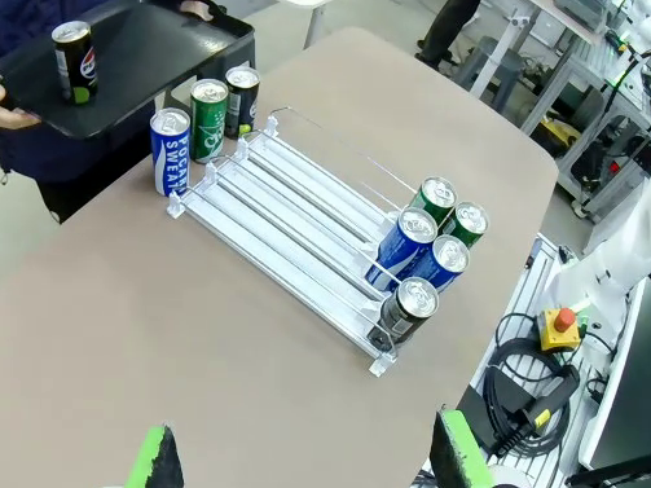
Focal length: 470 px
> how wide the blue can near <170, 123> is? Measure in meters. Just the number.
0.047
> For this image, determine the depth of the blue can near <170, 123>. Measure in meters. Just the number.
0.574
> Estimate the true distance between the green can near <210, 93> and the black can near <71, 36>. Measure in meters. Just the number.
0.208
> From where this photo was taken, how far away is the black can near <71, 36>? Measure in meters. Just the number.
0.493
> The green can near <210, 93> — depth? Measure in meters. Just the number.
0.603
